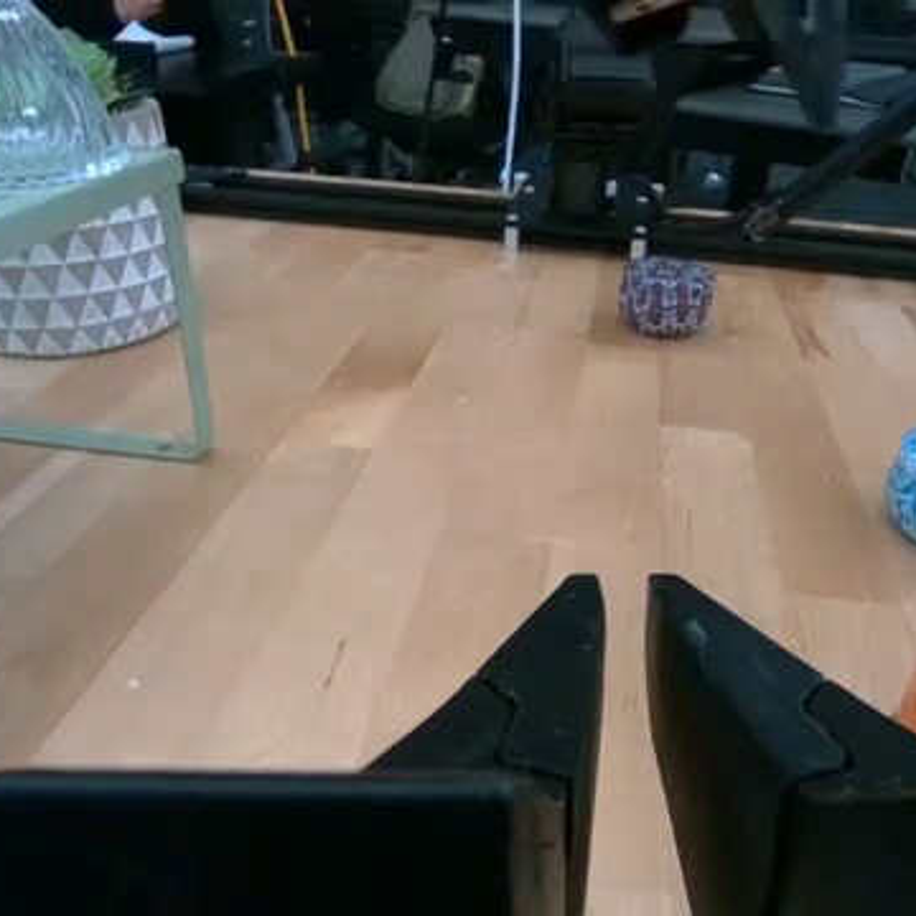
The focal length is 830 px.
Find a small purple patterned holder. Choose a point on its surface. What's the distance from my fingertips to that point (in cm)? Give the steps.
Where the fingertips would meet: pixel (618, 610), depth ≈ 11.0 cm
Small purple patterned holder: pixel (667, 291), depth ≈ 53.1 cm
Ahead = object depth − fingertip depth = 53.1 − 11.0 = 42.1 cm
Right of the fingertips ≈ 7.1 cm
Down from the fingertips ≈ -13.2 cm
Straight-line distance = √(ahead² + right² + down²) = √(42.1² + 7.1² + (-13.2)²) = 44.7 cm
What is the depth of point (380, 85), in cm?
271.5
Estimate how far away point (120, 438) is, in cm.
40.5
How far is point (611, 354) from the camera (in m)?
0.533
